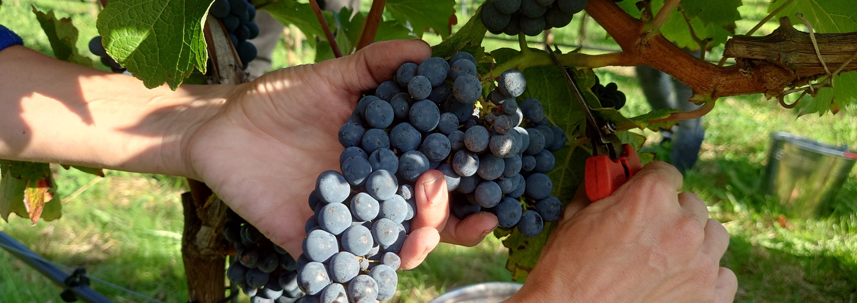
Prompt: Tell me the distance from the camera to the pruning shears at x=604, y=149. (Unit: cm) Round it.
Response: ~46cm.

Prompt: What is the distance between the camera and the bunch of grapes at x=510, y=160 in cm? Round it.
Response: ~41cm.

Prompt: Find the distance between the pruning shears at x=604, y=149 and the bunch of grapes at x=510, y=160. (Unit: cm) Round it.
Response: ~8cm.

